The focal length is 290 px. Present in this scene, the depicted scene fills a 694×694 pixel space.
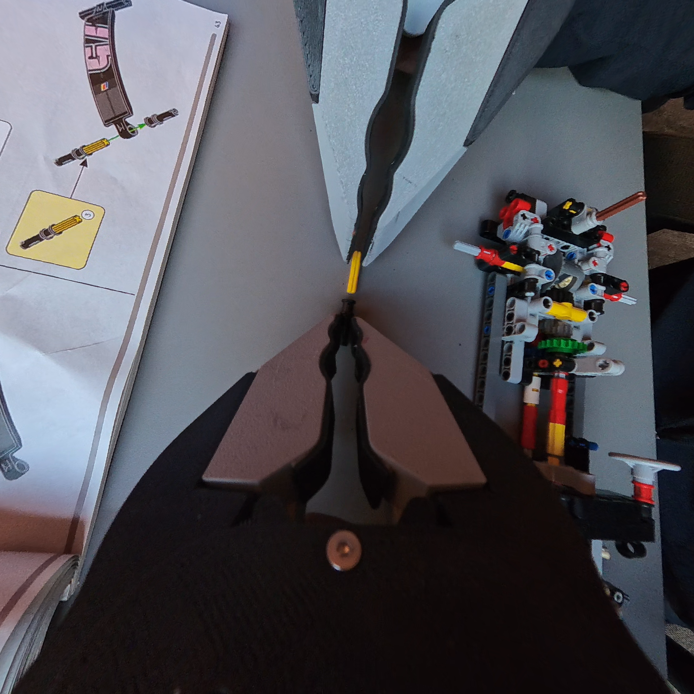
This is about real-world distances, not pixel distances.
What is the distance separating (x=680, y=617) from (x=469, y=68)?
1.278ft

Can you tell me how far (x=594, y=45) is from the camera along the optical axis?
0.627ft

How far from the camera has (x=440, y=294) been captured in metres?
0.173

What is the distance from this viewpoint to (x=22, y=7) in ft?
0.418

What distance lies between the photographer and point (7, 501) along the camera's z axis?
0.109 metres

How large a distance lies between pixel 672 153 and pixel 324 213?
36.3cm

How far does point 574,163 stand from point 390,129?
146 millimetres

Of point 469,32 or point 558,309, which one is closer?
point 469,32

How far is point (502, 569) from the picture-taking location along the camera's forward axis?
0.048m

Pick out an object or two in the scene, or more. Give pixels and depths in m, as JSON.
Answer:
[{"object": "multicoloured brick assembly", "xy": [552, 311], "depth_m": 0.161}, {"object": "open instruction booklet", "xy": [112, 188], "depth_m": 0.130}]

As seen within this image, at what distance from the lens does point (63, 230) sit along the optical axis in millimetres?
123

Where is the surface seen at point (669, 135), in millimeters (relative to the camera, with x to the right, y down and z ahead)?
(311, -204, 281)

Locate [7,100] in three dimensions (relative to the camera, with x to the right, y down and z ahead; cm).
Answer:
(-14.3, -10.4, 12.2)

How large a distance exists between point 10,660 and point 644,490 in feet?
0.795

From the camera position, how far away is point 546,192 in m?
0.204

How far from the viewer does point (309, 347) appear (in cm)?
10.8

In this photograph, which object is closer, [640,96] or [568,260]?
[568,260]

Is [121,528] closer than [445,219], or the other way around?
[121,528]
